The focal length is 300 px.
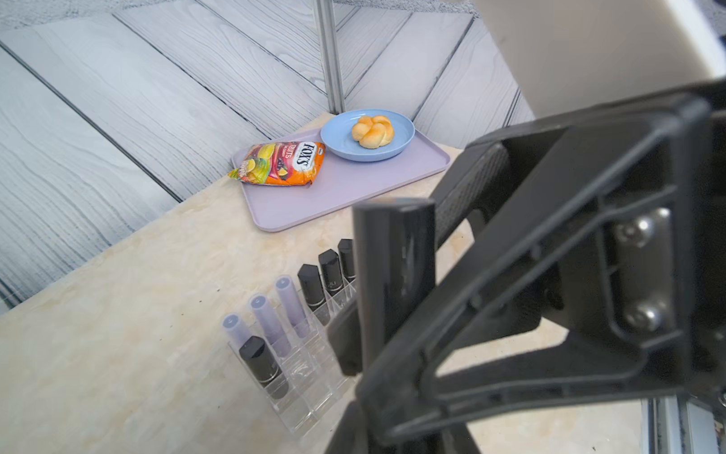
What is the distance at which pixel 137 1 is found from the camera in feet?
1.607

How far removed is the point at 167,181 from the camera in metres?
0.548

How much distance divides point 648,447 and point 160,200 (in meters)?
0.703

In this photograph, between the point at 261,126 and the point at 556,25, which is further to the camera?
the point at 261,126

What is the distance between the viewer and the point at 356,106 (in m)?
0.806

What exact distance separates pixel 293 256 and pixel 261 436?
0.206 meters

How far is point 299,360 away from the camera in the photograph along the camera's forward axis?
0.326m

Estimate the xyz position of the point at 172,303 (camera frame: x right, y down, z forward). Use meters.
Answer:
(-0.230, 0.089, 0.391)

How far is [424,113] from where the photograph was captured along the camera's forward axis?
71.4 centimetres

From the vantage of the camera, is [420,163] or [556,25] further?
[420,163]

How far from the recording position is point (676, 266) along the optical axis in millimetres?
57

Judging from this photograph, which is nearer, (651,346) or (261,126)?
(651,346)

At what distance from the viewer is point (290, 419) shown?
28.7 cm

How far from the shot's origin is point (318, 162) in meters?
0.556

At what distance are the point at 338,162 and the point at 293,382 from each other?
38.1 cm

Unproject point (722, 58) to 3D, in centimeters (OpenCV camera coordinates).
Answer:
(8.1, -3.6, 6.1)

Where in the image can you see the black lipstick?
(394, 270)
